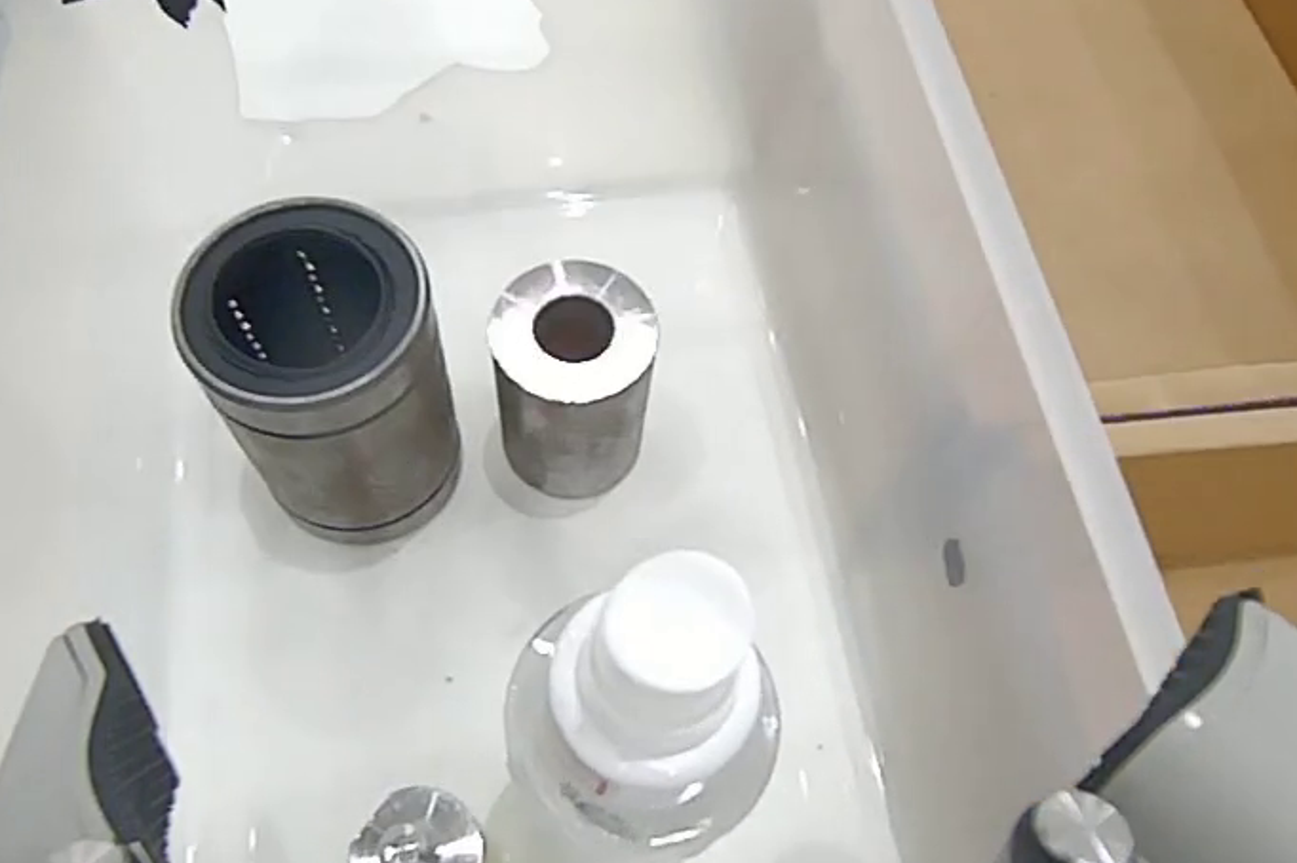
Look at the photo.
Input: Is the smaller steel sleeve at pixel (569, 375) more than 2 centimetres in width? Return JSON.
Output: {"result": true}
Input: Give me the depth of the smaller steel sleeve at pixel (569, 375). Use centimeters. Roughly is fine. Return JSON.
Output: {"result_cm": 20}
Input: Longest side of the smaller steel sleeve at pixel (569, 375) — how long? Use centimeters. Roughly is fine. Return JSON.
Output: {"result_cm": 6}
